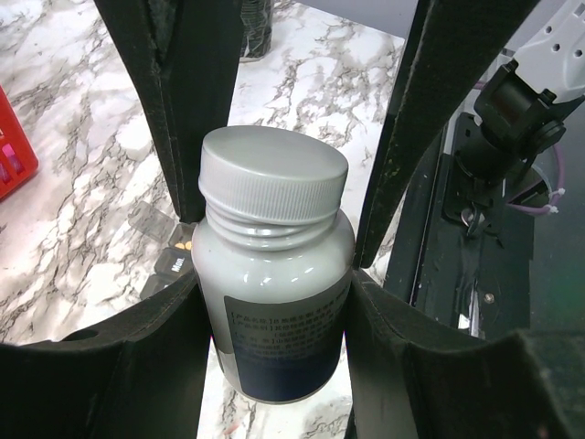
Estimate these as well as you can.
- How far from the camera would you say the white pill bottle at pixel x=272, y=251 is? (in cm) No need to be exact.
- 9 cm
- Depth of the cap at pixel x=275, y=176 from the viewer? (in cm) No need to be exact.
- 8 cm
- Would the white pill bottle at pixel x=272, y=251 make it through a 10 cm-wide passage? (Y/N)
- Y
